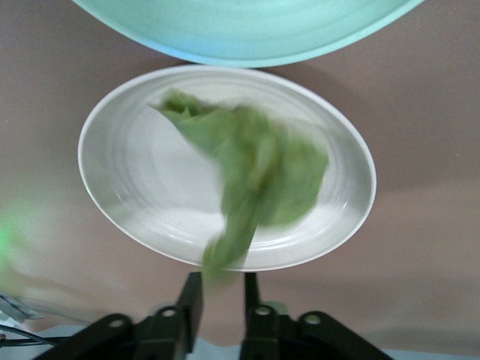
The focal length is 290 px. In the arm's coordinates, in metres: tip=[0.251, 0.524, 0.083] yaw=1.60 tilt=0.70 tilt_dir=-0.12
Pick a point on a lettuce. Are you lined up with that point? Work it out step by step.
Lettuce: pixel (255, 169)
Where the gripper would land if lowered vertically: (231, 230)
Offset right in the image ≈ 0.012 m
Offset up in the image ≈ 0.038 m
Image right, in the arm's axes = (cos(yaw), sin(yaw)) = (cos(1.60), sin(1.60)) = (-0.029, 1.000)
Image up, in the arm's axes = (-sin(yaw), cos(yaw)) = (-1.000, -0.029)
Move = offset right × image right + offset up × image up = 0.012 × (-0.029, 1.000) + 0.038 × (-1.000, -0.029) = (-0.038, 0.011) m
Goal = tip + move = (0.251, 0.524) + (-0.038, 0.011) = (0.213, 0.535) m
Distance to move = √((-0.038)² + 0.011²) = 0.040 m
Lined up (within 0.02 m)? 0.040 ≥ 0.02, so no
